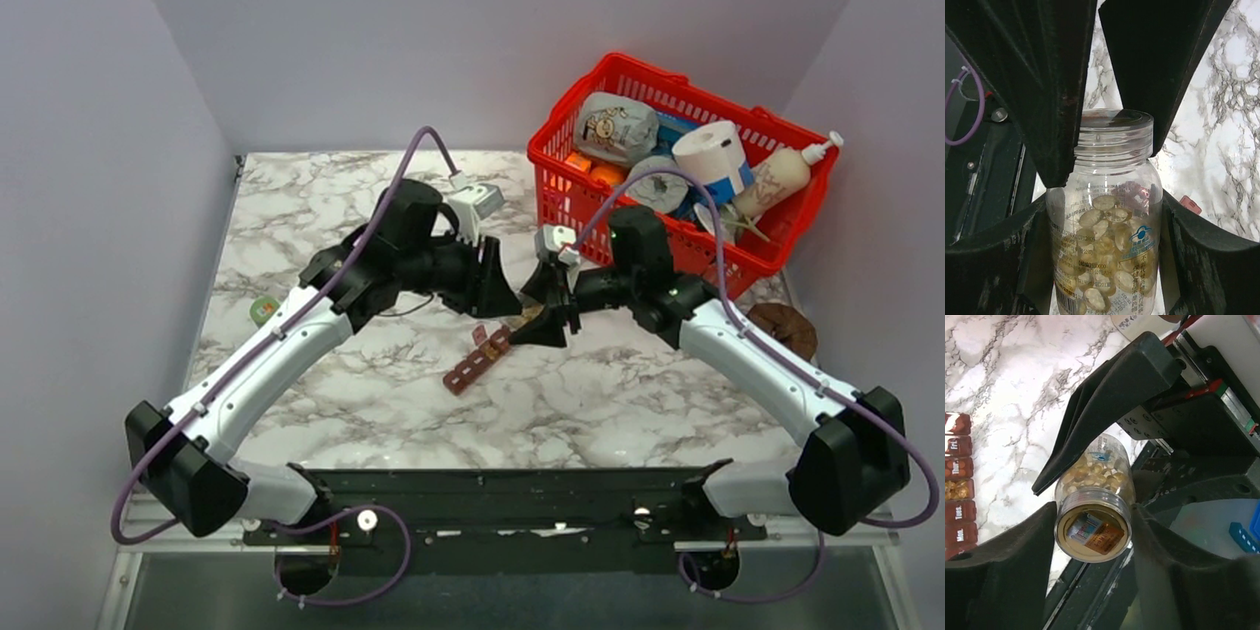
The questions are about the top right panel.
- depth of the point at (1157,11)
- about 98 millimeters
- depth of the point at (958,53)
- about 559 millimeters
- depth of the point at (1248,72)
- about 448 millimeters
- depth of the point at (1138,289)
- about 102 millimeters
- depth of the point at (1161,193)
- about 110 millimeters
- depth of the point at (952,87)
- about 515 millimeters
